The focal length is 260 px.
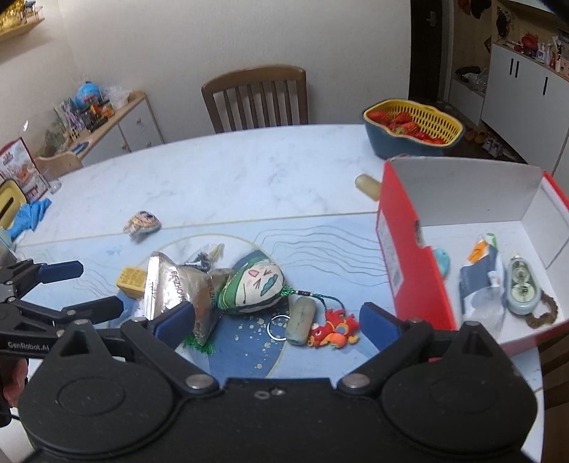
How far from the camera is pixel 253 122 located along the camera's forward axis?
113.0 centimetres

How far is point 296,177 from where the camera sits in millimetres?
430

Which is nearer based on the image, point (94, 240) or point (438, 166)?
point (438, 166)

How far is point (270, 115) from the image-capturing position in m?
1.127

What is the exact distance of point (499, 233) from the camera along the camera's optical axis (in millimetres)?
293

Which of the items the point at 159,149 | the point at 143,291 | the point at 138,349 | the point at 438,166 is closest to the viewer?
the point at 138,349

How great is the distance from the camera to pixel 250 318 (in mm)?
279

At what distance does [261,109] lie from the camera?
3.631ft

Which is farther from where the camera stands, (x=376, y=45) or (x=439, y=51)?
(x=439, y=51)

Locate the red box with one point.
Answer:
(409, 256)

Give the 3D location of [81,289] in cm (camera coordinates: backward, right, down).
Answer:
(-33.5, -31.8, 7.5)

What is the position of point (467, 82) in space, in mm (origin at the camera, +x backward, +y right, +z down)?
(-1751, 1848, -1574)

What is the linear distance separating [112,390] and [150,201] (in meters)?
0.467

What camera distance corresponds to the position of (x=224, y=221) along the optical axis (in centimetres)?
38.4

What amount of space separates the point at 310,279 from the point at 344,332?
3.17 inches

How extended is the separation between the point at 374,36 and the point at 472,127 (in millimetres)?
1785

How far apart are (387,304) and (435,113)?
1.301ft

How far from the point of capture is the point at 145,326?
0.286 ft
